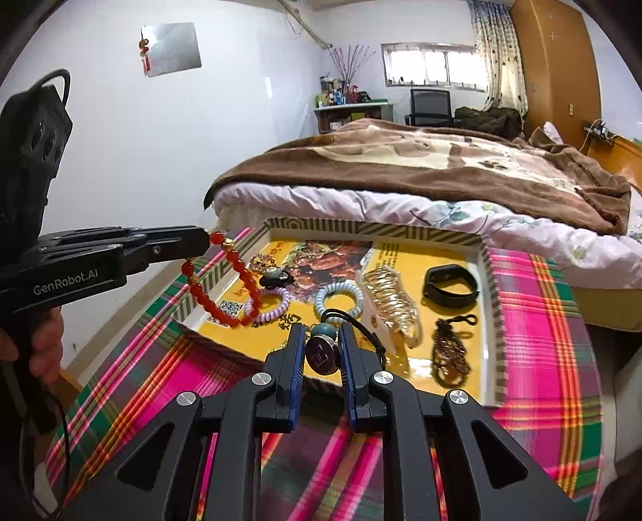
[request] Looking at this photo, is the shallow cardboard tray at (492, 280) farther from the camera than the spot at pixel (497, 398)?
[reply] Yes.
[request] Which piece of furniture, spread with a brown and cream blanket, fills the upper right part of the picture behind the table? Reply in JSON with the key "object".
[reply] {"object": "bed"}
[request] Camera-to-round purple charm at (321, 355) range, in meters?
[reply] 0.112 metres.
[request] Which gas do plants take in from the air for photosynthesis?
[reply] Carbon dioxide
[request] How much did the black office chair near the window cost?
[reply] The photo gives no way to tell what the chair cost.
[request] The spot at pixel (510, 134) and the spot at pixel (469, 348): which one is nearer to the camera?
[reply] The spot at pixel (469, 348).
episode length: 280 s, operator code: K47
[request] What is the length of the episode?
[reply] The episode is 280 seconds long.
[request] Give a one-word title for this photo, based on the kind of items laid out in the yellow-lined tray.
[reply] Jewelry
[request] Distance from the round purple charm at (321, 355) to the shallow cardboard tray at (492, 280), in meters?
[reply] 0.207 metres.
